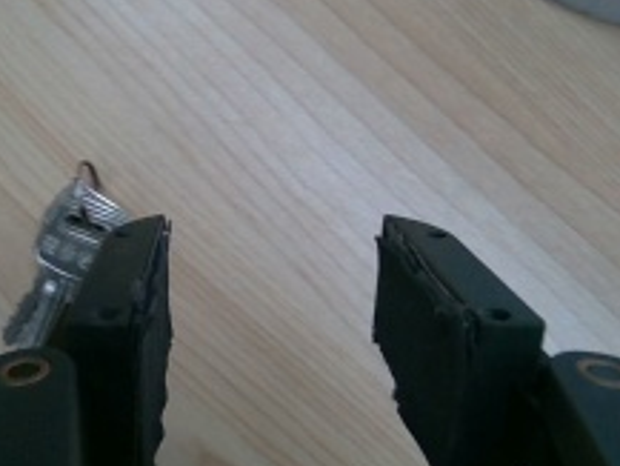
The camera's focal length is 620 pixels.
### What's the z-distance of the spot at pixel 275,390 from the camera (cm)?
17.5 centimeters

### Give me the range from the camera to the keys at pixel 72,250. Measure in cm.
17.8 centimeters

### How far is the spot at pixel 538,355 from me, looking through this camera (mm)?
76 millimeters

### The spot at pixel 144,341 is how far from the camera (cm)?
7.5 centimeters

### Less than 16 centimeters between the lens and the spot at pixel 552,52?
No

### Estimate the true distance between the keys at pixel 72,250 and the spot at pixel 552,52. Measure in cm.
15.7 centimeters

